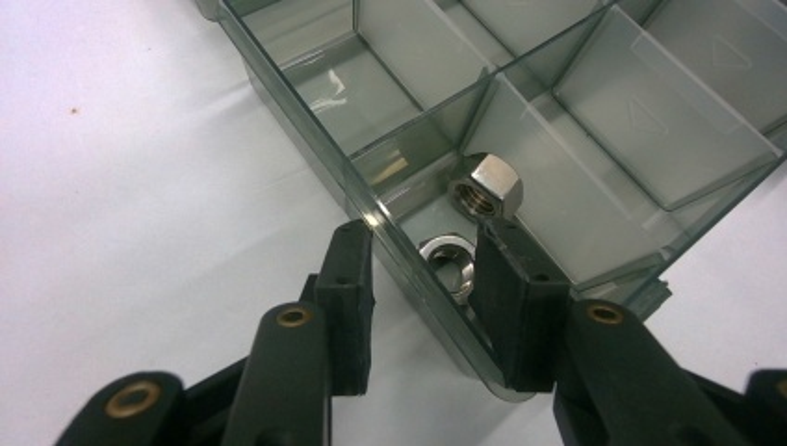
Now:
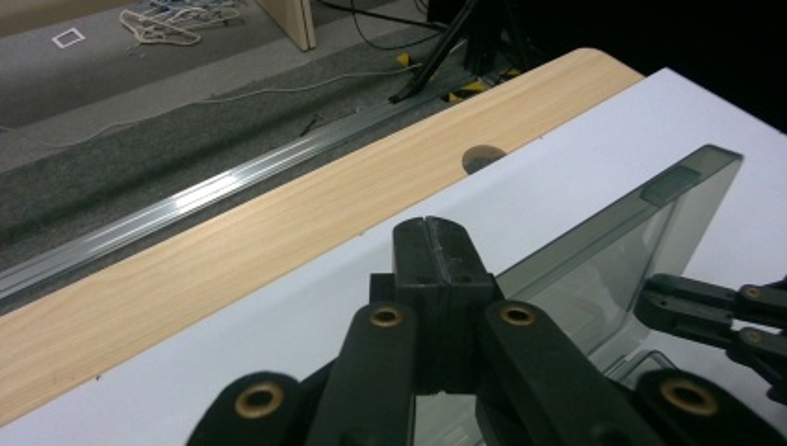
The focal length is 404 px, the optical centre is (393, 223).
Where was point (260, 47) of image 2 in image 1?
out of view
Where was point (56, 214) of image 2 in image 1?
out of view
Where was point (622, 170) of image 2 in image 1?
out of view
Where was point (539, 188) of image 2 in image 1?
out of view
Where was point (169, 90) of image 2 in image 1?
out of view
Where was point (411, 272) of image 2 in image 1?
on the gripper
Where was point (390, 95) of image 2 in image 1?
out of view
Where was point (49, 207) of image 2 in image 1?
out of view
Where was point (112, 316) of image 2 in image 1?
out of view
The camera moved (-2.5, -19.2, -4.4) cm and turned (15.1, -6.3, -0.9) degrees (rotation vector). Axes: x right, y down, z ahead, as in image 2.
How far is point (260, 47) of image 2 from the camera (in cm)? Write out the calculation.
Same point in image 1: out of view, so can't triangulate
Depth: about 161.9 cm
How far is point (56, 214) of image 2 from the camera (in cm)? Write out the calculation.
Same point in image 1: out of view, so can't triangulate
Depth: about 115.4 cm
